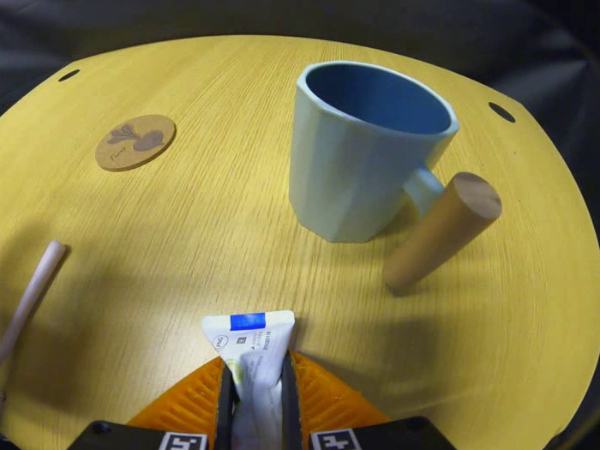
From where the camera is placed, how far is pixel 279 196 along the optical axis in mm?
201

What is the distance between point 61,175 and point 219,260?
0.21 metres

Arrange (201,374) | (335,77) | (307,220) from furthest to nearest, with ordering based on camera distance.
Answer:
(307,220) > (335,77) > (201,374)

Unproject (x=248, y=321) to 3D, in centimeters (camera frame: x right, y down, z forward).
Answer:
(-2.5, 5.5, 12.9)

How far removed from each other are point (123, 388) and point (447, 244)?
0.20m

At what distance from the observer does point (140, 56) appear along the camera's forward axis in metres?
0.37

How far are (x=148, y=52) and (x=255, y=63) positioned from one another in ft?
0.85

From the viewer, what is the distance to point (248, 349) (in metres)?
0.12

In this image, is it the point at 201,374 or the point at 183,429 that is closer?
the point at 183,429

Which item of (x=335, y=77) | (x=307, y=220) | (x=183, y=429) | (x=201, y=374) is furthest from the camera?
(x=307, y=220)

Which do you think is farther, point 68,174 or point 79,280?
point 68,174

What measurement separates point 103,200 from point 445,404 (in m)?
0.32

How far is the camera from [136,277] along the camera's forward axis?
0.511 feet

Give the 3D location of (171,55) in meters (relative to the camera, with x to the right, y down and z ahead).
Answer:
(-0.205, -0.349, 0.358)

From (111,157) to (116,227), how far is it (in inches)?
3.64

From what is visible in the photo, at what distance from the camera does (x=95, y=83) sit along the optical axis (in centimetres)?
30.8

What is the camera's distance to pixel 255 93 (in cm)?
27.9

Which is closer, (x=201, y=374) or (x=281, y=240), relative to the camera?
(x=201, y=374)

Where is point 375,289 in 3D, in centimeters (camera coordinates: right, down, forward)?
(4.9, 4.6, 16.9)

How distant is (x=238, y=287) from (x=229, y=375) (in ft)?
0.22

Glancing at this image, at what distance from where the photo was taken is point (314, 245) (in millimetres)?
182

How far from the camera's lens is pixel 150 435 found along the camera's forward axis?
49 millimetres

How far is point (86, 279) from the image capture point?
149 mm
